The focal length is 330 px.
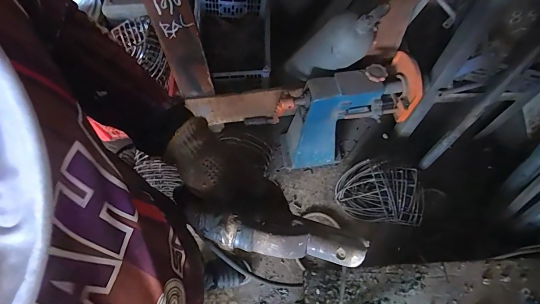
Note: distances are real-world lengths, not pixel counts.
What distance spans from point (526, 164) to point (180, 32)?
117.7 cm

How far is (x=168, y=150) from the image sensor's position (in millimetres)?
360

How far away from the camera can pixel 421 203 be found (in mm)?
1230

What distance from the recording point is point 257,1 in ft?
4.57

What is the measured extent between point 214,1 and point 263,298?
46.48 inches

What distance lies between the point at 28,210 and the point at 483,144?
5.335ft

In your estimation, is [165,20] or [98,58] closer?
[98,58]

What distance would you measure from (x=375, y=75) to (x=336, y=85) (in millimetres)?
119

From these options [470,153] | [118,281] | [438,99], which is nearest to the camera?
[118,281]

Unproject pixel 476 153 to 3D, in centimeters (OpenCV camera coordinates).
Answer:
(88.9, 0.5, 142.8)

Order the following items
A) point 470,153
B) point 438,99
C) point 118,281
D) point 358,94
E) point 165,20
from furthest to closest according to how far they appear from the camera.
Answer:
point 470,153
point 438,99
point 358,94
point 165,20
point 118,281

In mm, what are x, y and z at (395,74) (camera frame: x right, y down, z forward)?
(420, -258, 1106)

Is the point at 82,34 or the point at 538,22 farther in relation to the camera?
the point at 538,22

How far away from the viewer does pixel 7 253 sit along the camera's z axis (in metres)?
0.15

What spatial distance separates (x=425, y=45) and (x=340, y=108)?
50.1cm

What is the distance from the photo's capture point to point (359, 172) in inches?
48.97

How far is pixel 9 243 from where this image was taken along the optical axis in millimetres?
150

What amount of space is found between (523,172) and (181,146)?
3.908 feet

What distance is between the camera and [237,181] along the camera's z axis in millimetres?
354

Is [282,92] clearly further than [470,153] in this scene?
No

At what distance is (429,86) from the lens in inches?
43.95

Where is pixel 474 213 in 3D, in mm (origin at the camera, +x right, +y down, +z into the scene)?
(745, 223, 1209)

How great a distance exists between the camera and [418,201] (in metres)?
1.22
